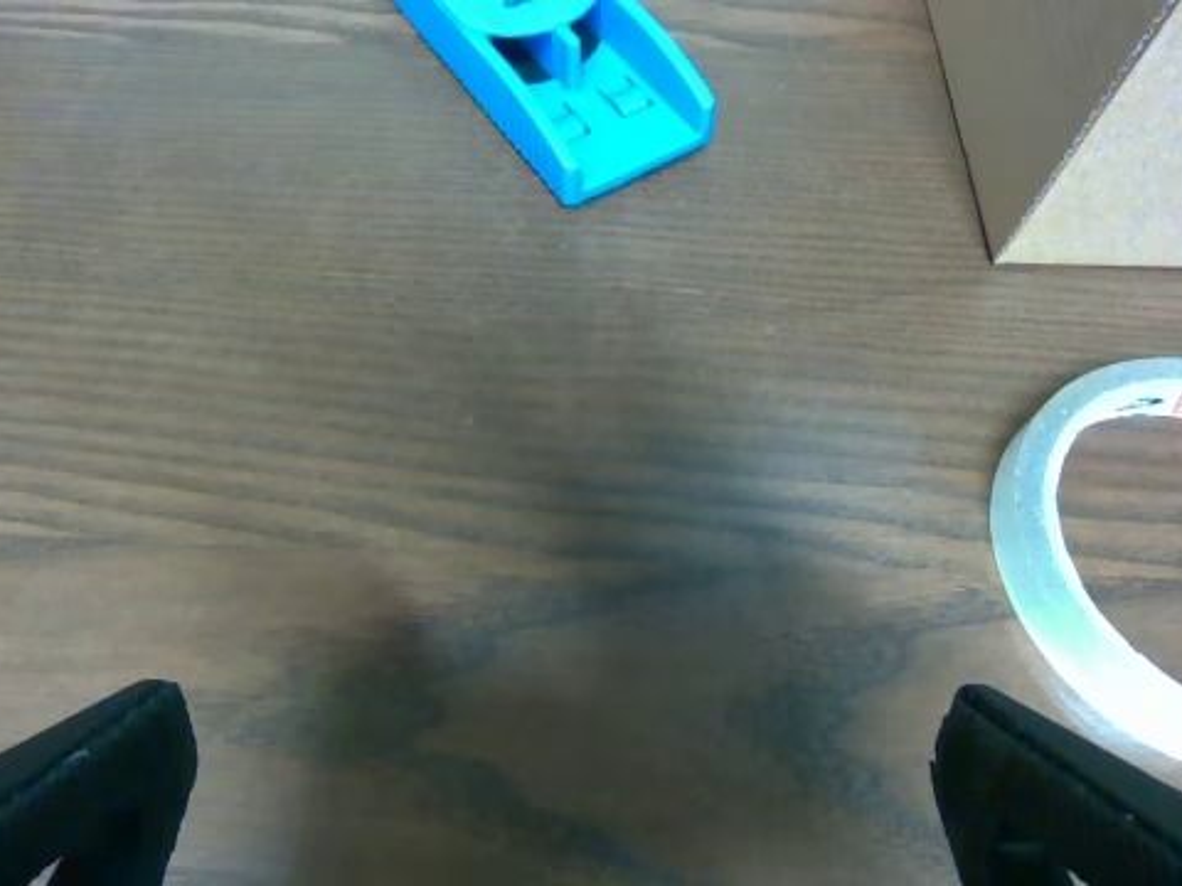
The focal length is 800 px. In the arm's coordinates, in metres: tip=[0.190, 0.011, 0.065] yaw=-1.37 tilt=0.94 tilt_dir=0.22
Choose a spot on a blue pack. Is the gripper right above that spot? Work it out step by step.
Blue pack: pixel (577, 72)
Spot straight below the gripper: (560, 785)
Offset right in the picture ~ 0.004 m
Offset up in the picture ~ 0.195 m
Picture right, in the arm's axes = (cos(yaw), sin(yaw)) = (cos(-1.37), sin(-1.37)) = (0.199, -0.980)
Picture up, in the arm's axes = (-sin(yaw), cos(yaw)) = (0.980, 0.199)
Move = offset right * picture right + offset up * picture up = 0.004 * (0.199, -0.980) + 0.195 * (0.980, 0.199) = (0.192, 0.035) m
New position = tip + move = (0.190, 0.011) + (0.192, 0.035) = (0.382, 0.046) m
Length of the move = sqrt(0.192**2 + 0.035**2) = 0.195 m
Lined up (within 0.02 m)? 0.195 >= 0.02, so no
